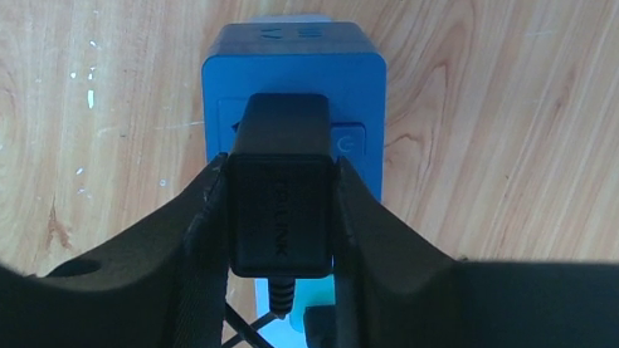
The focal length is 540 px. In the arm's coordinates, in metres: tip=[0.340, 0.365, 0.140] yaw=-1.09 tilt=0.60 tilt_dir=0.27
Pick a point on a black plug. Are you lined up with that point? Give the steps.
Black plug: at (278, 192)
Going straight down, the gripper lands at: (284, 166)
Gap right in the image ≈ -0.004 m
Gap up in the image ≈ 0.005 m (measured parallel to the ground, though from here the point appears below the landing spot)
Image right, in the arm's axes = (cos(yaw), sin(yaw)) = (cos(-1.09), sin(-1.09)) = (0.462, -0.887)
Image up, in the arm's axes = (-sin(yaw), cos(yaw)) = (0.887, 0.462)
Move = gap right · image right + gap up · image up = -0.004 · (0.462, -0.887) + 0.005 · (0.887, 0.462) = (0.003, 0.006) m
New position = tip + move = (0.340, 0.365) + (0.003, 0.006) = (0.343, 0.371) m
Length of the move = √(0.003² + 0.006²) = 0.007 m
Lined up (within 0.02 m)? 0.007 < 0.02, so yes
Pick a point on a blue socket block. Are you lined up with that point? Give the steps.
Blue socket block: at (293, 79)
Going straight down, the gripper lands at: (284, 166)
Gap right in the image ≈ 0.006 m
Gap up in the image ≈ 0.020 m
Image right, in the arm's axes = (cos(yaw), sin(yaw)) = (cos(-1.09), sin(-1.09)) = (0.462, -0.887)
Image up, in the arm's axes = (-sin(yaw), cos(yaw)) = (0.887, 0.462)
Move = gap right · image right + gap up · image up = 0.006 · (0.462, -0.887) + 0.020 · (0.887, 0.462) = (0.021, 0.004) m
New position = tip + move = (0.340, 0.365) + (0.021, 0.004) = (0.361, 0.369) m
Length of the move = √(0.021² + 0.004²) = 0.021 m
Lined up (within 0.02 m)? 0.021 ≥ 0.02, so no
